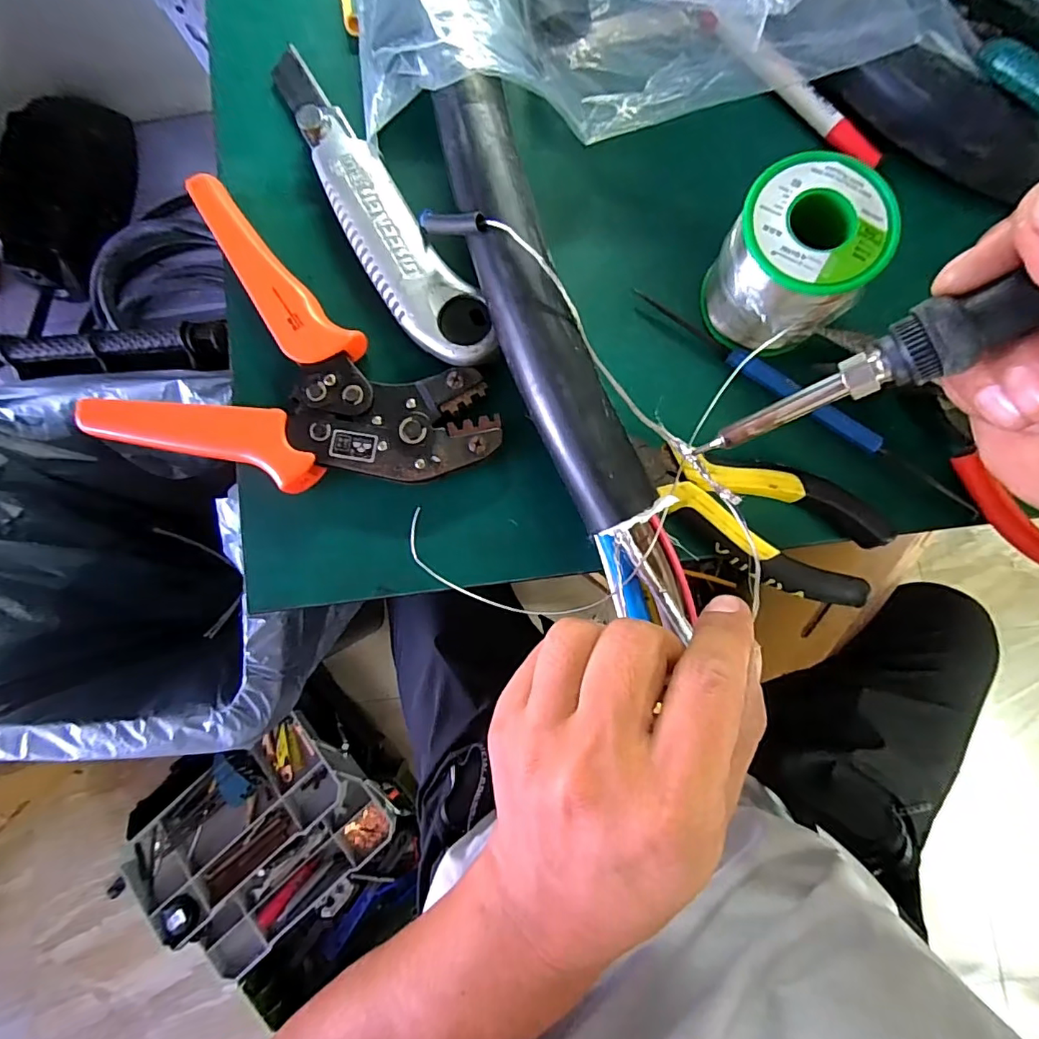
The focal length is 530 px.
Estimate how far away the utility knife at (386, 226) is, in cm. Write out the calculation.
Opposite edges: (273, 70), (487, 361)
Actual span across the view ≈ 16.9 cm
Span in the image = √((487 − 273)² + (361 − 70)²) = 361 px
Distance from the camera = focal length × actual span / span in the image = 530 × 16.9 / 361 = 24.8 cm
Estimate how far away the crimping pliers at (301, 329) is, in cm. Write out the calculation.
Opposite edges: (75, 410), (500, 444)
Actual span across the view ≈ 19.0 cm
Span in the image = √((500 − 75)² + (444 − 410)²) = 426 px
Distance from the camera = focal length × actual span / span in the image = 530 × 19.0 / 426 = 23.6 cm
